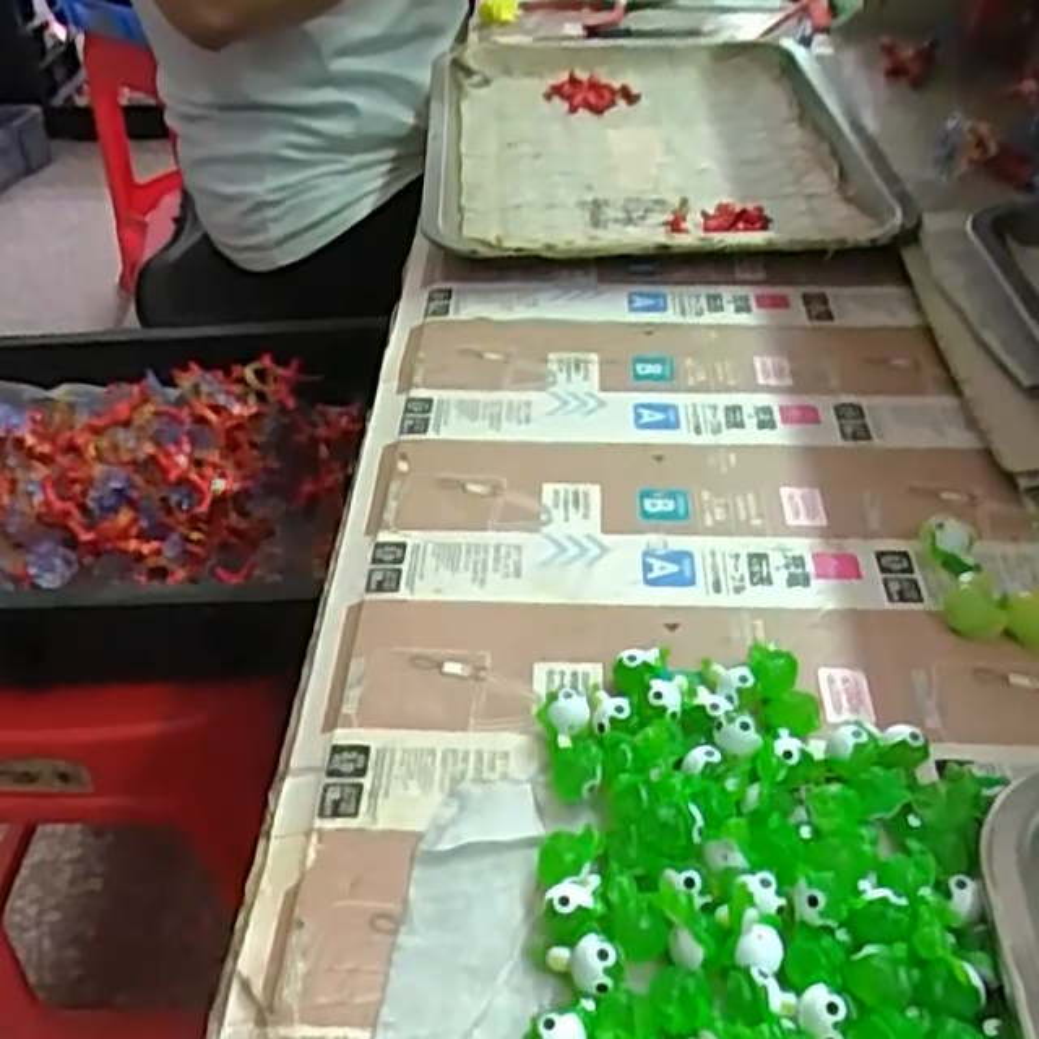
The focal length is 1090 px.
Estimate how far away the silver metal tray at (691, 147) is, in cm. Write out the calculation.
Endpoints: (422, 201), (902, 204)
True span ~ 28.8 cm
Span in the image = sqrt((902 - 422)**2 + (204 - 201)**2) = 480 px
Distance = focal length * true span / span in the image = 1090 * 28.8 / 480 = 65.4 cm
